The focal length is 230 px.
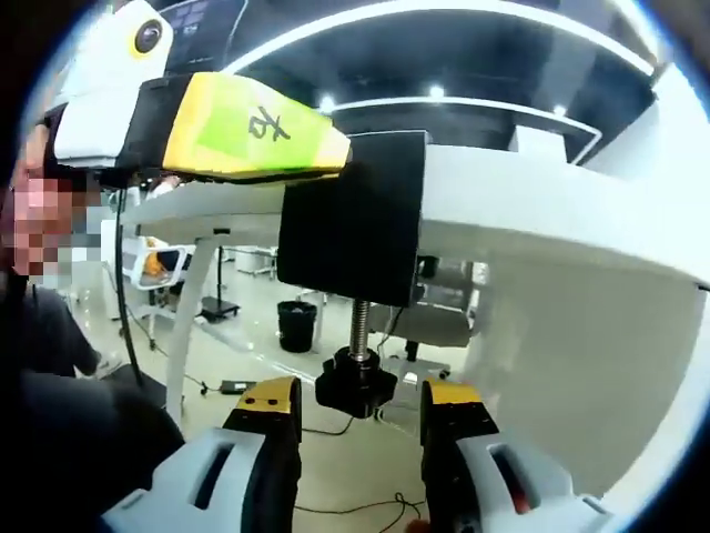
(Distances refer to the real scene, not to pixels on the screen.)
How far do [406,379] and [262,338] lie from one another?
40.19 inches

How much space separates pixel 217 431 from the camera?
0.169 ft

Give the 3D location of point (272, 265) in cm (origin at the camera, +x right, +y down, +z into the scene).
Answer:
(-153.1, -1.8, 366.9)

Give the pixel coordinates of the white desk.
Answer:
(521,239)

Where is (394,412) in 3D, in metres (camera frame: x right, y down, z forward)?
(0.131, 0.648, 0.894)

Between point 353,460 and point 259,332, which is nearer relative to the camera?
point 353,460

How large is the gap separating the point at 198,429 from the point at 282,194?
973mm

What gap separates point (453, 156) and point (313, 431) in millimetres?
966

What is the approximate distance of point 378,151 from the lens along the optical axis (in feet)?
0.215

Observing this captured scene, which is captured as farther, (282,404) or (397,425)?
(397,425)

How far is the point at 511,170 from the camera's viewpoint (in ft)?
0.180

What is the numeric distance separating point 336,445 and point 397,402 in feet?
1.278

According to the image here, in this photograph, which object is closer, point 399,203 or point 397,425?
point 399,203

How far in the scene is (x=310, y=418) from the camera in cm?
80.1

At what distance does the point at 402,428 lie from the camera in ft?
2.597

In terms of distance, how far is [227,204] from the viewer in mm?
104

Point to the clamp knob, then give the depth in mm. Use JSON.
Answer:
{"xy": [355, 389], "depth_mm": 92}

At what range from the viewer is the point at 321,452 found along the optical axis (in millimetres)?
619

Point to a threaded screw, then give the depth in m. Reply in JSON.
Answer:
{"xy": [361, 325], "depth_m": 0.099}

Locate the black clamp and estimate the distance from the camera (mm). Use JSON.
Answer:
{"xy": [353, 218], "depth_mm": 70}

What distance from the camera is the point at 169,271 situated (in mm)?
1055
